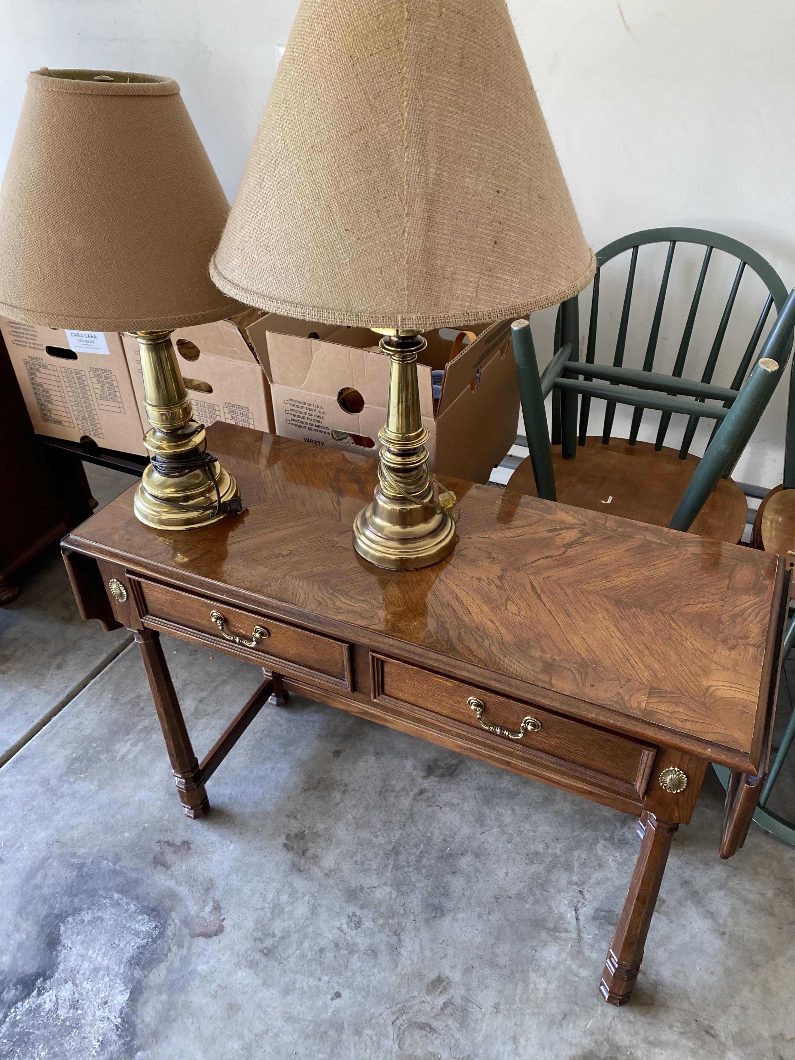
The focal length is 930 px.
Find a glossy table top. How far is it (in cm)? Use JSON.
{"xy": [491, 588], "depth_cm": 141.1}
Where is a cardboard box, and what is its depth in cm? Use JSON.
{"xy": [358, 391], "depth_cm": 170.5}
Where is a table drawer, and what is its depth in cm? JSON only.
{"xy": [511, 720], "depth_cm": 133.7}
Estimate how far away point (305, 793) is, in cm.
201.4
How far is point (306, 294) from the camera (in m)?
1.041
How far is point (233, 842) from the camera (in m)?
1.914
